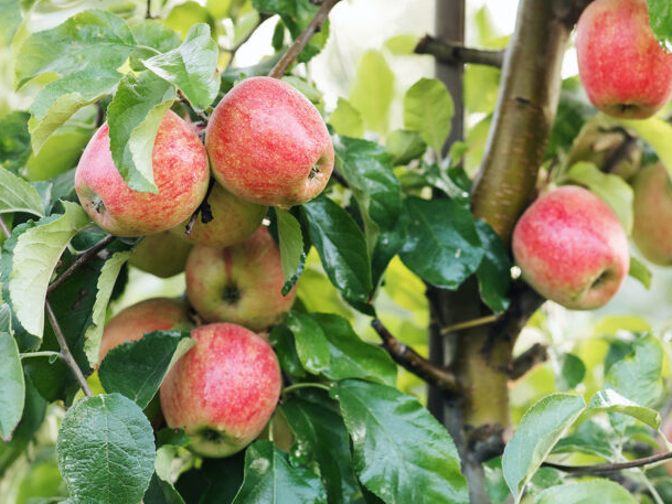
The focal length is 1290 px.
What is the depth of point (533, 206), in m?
0.88
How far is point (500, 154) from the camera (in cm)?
88.0
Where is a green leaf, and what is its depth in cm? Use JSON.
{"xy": [403, 452], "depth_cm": 72.6}
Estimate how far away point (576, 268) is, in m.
0.84
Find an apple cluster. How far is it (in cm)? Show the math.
Location: (214, 249)
Edge pixels: (201, 452), (238, 83)
Span in pixels = √((238 − 201)² + (452 − 83)²) = 371 px
True span ≈ 21.4 cm
Depth = focal length × true span / span in pixels = 1290 × 21.4 / 371 = 74.4 cm
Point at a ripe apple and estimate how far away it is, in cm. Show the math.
Location: (222, 389)
Edge pixels: (198, 452), (245, 329)
Span in pixels = √((245 − 198)² + (452 − 329)²) = 132 px
True span ≈ 7.8 cm
Depth = focal length × true span / span in pixels = 1290 × 7.8 / 132 = 76.2 cm
